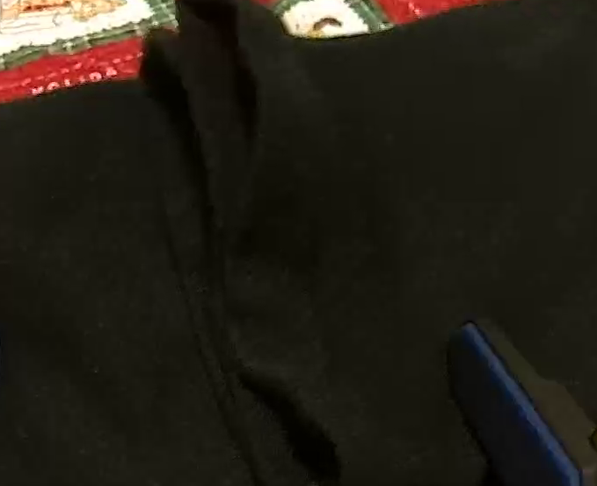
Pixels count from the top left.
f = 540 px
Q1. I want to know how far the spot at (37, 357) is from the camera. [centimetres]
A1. 9.8 cm

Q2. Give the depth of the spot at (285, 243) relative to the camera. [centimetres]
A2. 11.0 cm

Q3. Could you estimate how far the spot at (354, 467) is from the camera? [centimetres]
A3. 9.2 cm

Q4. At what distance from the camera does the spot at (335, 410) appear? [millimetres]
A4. 98 mm

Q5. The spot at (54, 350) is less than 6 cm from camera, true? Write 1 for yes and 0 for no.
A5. 0

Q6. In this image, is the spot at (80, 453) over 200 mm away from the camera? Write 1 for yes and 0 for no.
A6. 0

